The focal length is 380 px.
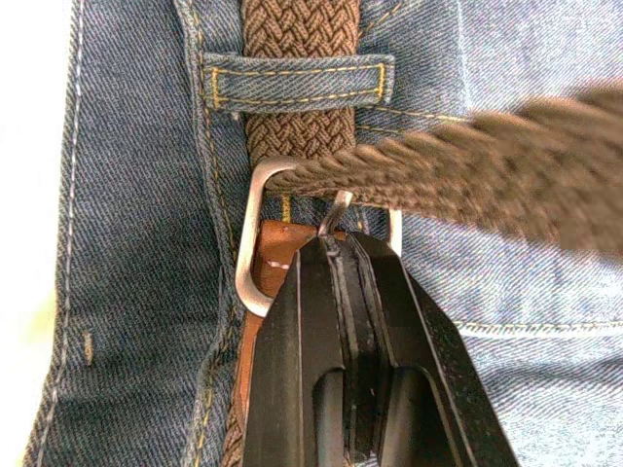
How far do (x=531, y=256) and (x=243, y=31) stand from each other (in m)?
0.106

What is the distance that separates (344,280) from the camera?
7.3 centimetres

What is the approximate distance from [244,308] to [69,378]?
45mm

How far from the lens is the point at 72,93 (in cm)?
9.8

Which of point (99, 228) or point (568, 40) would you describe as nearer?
point (99, 228)

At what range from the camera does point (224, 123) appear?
101 mm

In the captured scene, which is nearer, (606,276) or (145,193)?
(145,193)

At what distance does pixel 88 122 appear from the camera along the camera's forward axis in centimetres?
9.8

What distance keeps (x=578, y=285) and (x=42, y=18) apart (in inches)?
6.74

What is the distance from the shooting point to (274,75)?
10.0 cm

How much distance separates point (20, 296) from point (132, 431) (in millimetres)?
43

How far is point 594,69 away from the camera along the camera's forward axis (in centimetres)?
13.1

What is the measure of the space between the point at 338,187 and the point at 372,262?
0.023 metres

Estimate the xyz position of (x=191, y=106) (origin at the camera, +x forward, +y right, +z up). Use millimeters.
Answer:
(100, -32, 33)

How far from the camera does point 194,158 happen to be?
101mm

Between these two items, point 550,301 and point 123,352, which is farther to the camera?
point 550,301

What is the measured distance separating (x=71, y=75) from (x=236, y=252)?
0.205ft

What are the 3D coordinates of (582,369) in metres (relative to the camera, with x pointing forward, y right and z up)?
(0.121, 0.086, -0.044)

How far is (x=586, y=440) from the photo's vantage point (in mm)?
119

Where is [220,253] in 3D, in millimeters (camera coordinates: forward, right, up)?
(100, -24, -6)

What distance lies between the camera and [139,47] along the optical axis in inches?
3.95
